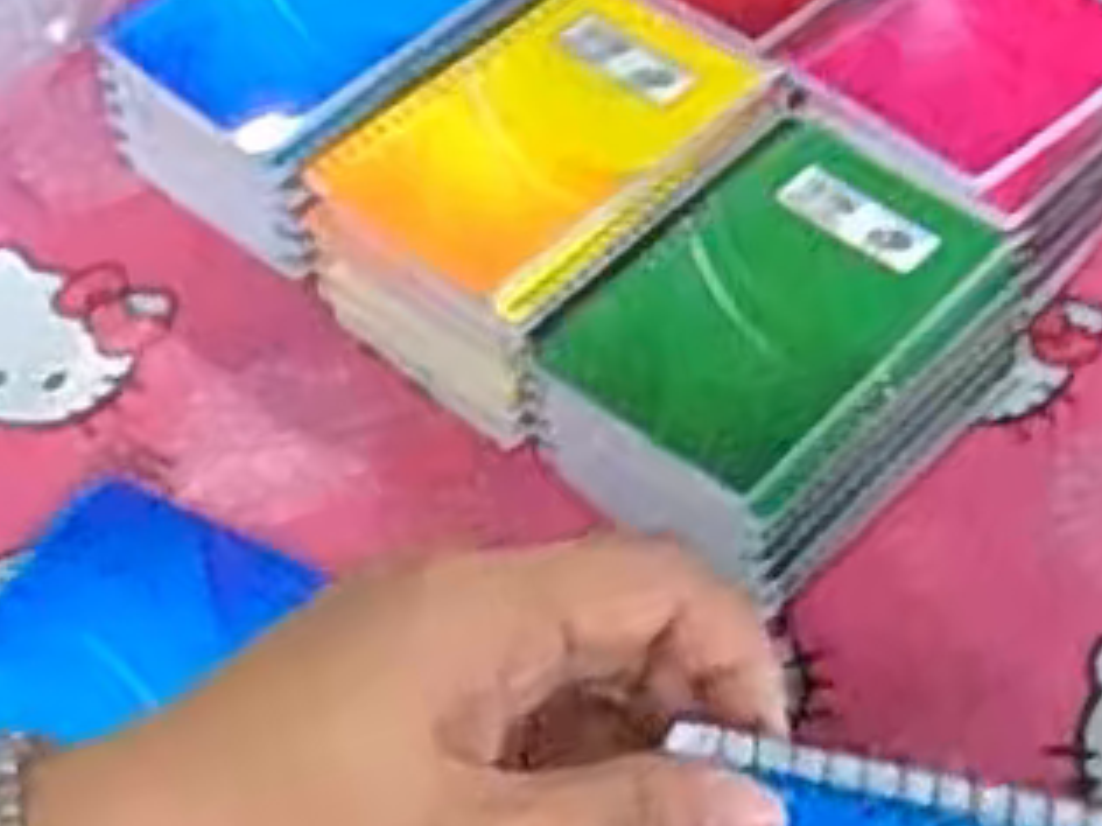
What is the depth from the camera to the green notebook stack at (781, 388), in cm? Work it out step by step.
Opposite edges: (603, 518), (943, 191)
Physical size across the line of sight: about 14.1 cm
Size in the image = sqrt((943 - 603)^2 + (518 - 191)^2) = 472 px
Focal length: about 2170 px
Depth = focal length * physical size / size in the image = 2170 * 14.1 / 472 = 64.8 cm
